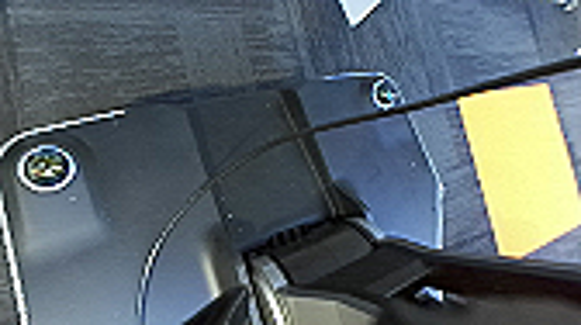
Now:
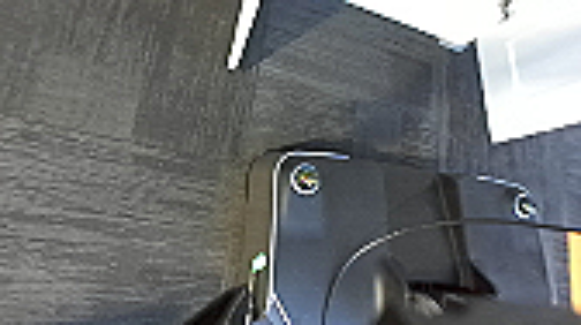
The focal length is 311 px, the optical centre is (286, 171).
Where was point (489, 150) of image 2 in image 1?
[354, 35]
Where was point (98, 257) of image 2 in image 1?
out of view
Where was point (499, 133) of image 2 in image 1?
[358, 12]
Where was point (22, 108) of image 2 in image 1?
out of view
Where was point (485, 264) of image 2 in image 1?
[353, 179]
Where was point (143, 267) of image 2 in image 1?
out of view
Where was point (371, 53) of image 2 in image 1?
out of view
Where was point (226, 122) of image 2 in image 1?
out of view
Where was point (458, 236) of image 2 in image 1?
[315, 158]
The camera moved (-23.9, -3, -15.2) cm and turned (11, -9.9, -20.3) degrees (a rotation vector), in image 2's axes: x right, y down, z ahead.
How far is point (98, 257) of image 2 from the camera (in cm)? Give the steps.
Match in image 1: out of view, so can't triangulate
Depth by eye ≈ 65.8 cm
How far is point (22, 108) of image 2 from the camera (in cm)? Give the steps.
Match in image 1: out of view, so can't triangulate
Depth by eye ≈ 65.5 cm
